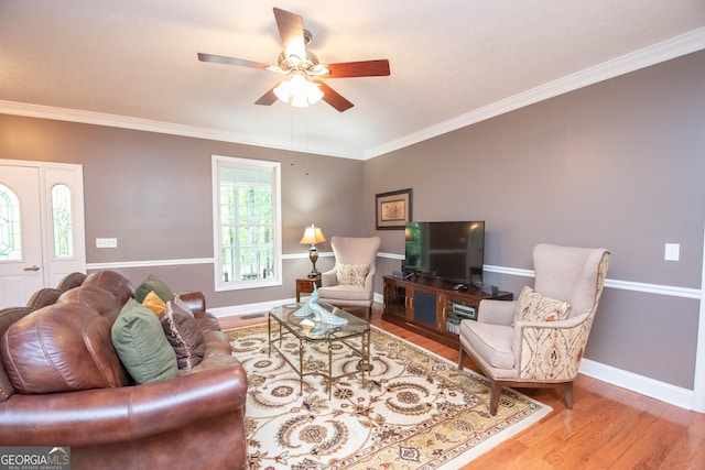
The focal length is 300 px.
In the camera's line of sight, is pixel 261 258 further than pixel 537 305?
Yes

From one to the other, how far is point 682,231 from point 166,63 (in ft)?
13.6

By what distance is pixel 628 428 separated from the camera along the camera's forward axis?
1.92 meters

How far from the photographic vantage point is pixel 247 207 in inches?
181

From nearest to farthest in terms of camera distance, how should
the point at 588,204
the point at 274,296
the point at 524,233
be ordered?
1. the point at 588,204
2. the point at 524,233
3. the point at 274,296

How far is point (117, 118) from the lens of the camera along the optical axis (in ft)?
11.8

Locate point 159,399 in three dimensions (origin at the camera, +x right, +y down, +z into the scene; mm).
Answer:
(-763, 648, 1172)

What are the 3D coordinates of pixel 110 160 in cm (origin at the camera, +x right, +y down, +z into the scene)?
(-296, -92, 363)

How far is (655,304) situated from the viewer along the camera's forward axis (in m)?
2.27

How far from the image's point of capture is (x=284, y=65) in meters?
2.07

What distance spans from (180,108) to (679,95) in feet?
14.8

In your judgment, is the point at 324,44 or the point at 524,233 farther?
the point at 524,233

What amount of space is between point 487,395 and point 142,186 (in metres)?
4.42

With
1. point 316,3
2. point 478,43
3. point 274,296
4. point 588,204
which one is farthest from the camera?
point 274,296

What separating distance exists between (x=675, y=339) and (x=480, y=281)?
57.7 inches

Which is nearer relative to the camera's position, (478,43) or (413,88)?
(478,43)

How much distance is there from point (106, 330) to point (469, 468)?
77.2 inches

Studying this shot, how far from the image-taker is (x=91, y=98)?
10.1 ft

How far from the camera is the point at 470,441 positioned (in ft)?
5.87

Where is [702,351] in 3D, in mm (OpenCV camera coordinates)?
(2431, 812, 2062)

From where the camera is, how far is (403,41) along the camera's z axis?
7.07ft

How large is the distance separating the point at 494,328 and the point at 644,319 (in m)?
1.14

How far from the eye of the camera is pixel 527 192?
10.1 ft
